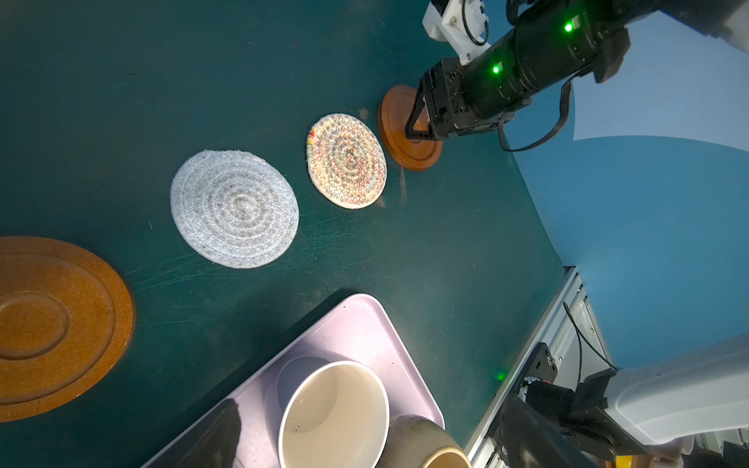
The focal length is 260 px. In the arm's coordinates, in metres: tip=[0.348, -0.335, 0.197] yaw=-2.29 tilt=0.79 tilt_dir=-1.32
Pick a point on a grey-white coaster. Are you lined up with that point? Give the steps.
Grey-white coaster: at (234, 209)
Spot straight below the gripper: (271, 339)
Gap right in the image ≈ -0.040 m
Gap up in the image ≈ 0.112 m
Image right, in the arm's axes = (cos(yaw), sin(yaw)) = (cos(-2.29), sin(-2.29)) = (-0.659, -0.752)
Image up, in the arm's axes = (-sin(yaw), cos(yaw)) = (0.752, -0.659)
Move = gap right · image right + gap up · image up = -0.040 · (-0.659, -0.752) + 0.112 · (0.752, -0.659) = (0.111, -0.044) m
Goal = tip + move = (0.348, -0.335) + (0.111, -0.044) = (0.459, -0.379) m
Length of the move = √(0.111² + (-0.044)²) = 0.119 m
Lined up (within 0.02 m)? 0.119 ≥ 0.02, so no
